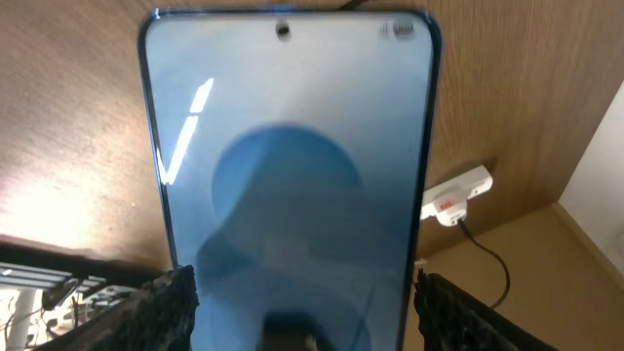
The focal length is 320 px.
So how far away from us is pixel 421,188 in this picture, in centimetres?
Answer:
8.9 centimetres
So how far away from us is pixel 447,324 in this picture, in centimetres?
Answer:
8.1 centimetres
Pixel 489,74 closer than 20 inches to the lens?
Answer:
yep
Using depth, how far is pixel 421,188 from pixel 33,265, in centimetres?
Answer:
49.0 centimetres
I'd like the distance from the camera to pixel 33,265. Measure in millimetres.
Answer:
386 millimetres
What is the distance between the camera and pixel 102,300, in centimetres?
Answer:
47.2 centimetres
